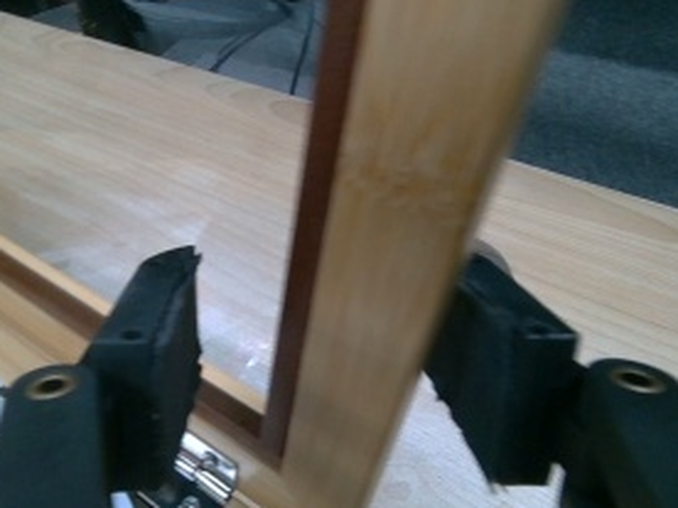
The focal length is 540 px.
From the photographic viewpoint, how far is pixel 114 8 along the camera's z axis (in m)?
1.40

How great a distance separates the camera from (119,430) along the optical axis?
0.221ft

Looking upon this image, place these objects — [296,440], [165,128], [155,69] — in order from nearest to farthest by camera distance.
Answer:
1. [296,440]
2. [165,128]
3. [155,69]

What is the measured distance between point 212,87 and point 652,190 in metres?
1.13

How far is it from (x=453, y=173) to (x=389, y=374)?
0.03 metres

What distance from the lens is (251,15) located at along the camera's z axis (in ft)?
5.05

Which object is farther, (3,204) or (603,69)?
(603,69)

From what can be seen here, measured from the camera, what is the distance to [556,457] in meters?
0.08

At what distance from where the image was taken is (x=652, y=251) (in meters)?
0.26

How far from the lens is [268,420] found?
0.11 metres

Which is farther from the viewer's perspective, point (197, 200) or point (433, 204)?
point (197, 200)

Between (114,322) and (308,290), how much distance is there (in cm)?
3.0

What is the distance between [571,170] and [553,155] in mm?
54

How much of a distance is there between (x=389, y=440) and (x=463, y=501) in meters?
0.12

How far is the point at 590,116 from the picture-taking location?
134.4 cm

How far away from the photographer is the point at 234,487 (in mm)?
122

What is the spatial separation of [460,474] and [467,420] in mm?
130

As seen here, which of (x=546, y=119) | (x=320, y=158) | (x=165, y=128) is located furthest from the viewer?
(x=546, y=119)

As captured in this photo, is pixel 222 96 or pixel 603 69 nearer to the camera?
pixel 222 96

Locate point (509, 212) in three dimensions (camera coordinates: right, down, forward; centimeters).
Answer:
(8.3, -2.1, 27.7)

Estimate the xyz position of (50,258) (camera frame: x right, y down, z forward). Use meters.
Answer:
(-0.146, 0.003, 0.253)

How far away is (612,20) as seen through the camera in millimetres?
1591

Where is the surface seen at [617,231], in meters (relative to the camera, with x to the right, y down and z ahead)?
(0.129, -0.011, 0.269)
